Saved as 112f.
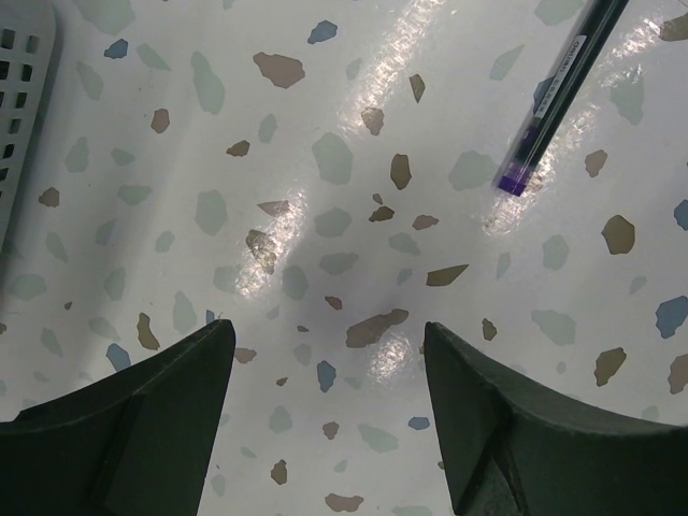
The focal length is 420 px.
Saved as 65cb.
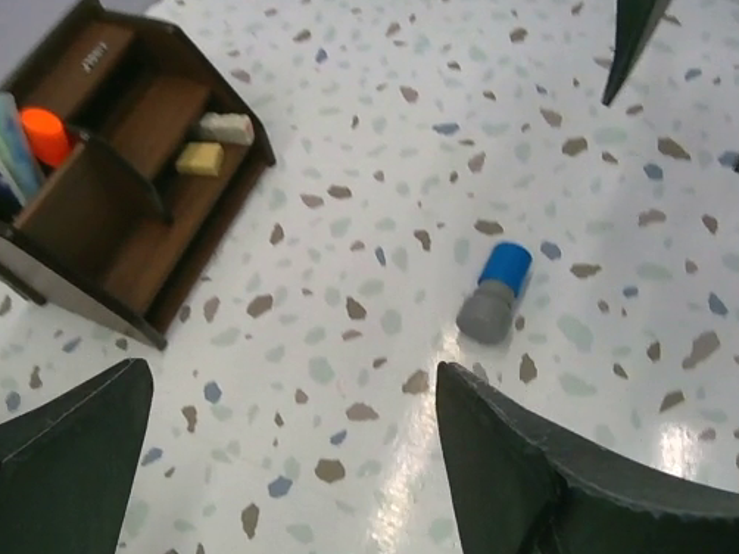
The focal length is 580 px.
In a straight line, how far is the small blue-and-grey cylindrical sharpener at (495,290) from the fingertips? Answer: 24.4 cm
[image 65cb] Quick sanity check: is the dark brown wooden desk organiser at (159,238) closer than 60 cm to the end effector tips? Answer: yep
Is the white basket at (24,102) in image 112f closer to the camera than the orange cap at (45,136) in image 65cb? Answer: yep
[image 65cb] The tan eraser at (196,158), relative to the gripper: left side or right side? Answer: left
